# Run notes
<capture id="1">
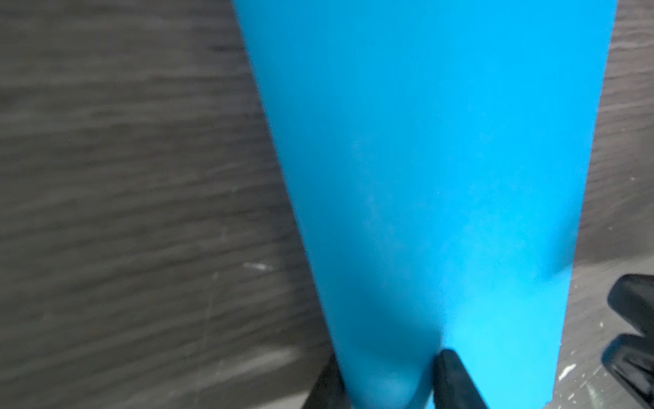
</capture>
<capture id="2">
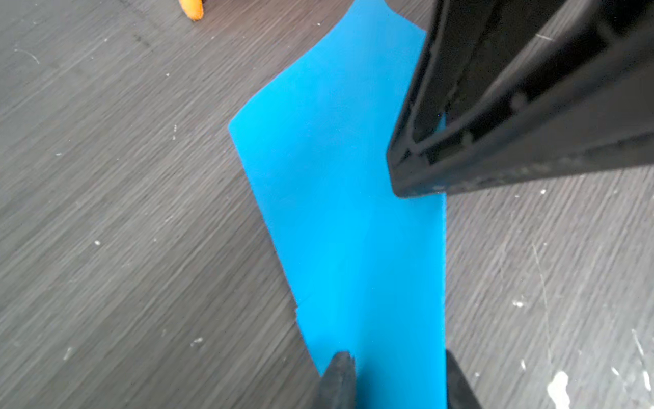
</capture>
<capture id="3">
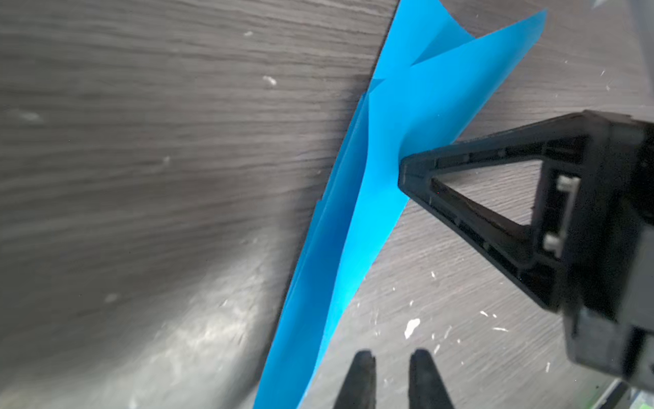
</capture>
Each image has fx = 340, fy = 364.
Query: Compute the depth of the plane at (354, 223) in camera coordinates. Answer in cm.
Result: 14.3
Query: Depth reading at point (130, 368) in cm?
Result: 12.0
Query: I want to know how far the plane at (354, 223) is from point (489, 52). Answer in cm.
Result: 9.9
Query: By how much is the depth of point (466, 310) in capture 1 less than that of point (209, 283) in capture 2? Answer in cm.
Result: 6.5
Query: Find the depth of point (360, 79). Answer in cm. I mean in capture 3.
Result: 13.8
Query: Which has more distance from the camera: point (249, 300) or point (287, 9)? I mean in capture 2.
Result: point (287, 9)
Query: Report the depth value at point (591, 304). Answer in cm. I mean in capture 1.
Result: 13.1
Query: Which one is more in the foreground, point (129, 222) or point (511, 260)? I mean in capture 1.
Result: point (129, 222)
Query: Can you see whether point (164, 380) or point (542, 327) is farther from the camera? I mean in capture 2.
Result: point (164, 380)
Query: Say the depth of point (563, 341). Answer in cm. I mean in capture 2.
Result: 10.9
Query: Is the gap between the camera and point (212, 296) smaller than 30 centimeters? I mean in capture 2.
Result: Yes.
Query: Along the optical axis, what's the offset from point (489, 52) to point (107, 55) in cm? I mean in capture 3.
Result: -4.7
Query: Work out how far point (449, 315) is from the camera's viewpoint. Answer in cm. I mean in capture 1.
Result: 8.9
